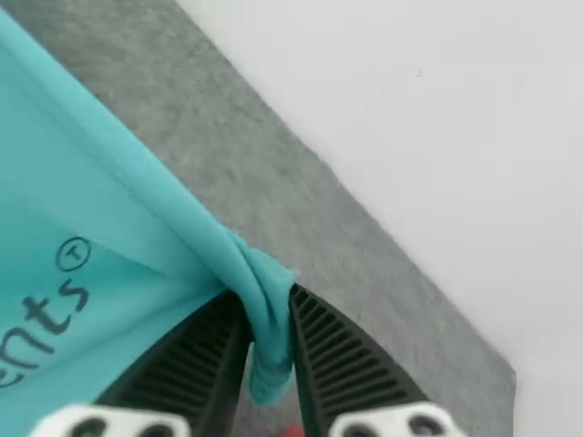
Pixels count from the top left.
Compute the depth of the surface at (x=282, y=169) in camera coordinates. around 0.380 meters
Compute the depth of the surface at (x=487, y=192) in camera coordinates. around 0.409 meters
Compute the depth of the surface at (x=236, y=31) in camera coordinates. around 0.377 meters
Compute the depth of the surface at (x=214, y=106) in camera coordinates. around 0.348 meters
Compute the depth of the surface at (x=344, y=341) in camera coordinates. around 0.099 meters
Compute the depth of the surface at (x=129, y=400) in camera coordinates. around 0.079 meters
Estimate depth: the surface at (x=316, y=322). around 0.107 meters
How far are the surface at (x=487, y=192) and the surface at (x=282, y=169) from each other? around 0.205 meters
